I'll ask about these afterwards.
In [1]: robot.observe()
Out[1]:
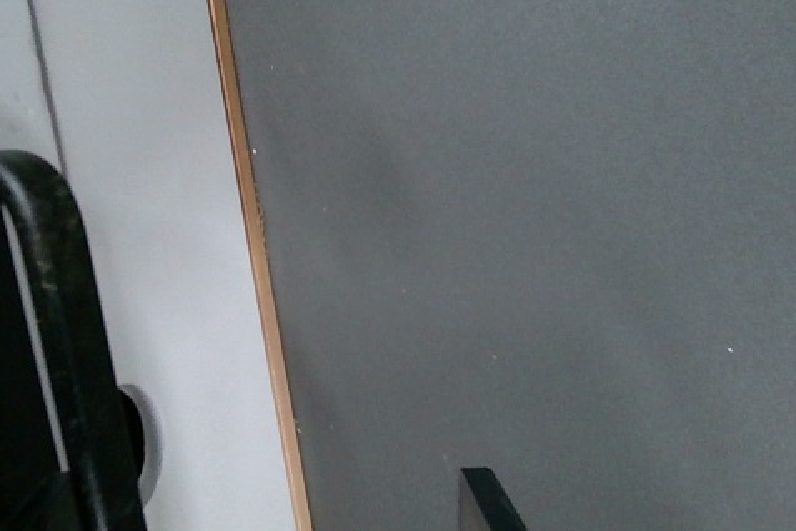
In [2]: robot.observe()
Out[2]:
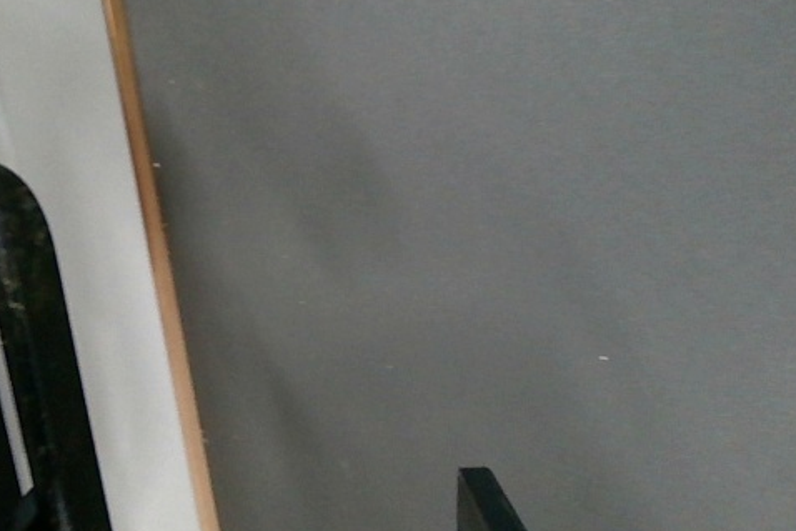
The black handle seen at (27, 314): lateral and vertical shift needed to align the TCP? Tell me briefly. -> 1.5 inches to the left and 2.3 inches up should do it.
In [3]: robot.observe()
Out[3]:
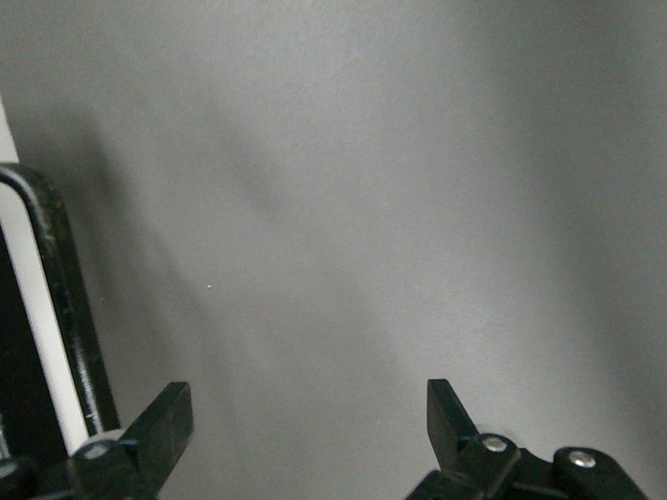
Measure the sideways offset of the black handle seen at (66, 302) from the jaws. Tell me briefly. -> From here, 3.8 inches to the left.
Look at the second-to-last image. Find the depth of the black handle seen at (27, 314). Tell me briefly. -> Close to 4.4 inches.
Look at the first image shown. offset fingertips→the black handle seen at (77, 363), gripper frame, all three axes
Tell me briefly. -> 1.4 inches to the left, 1.8 inches up and 1.3 inches back from the fingertips.
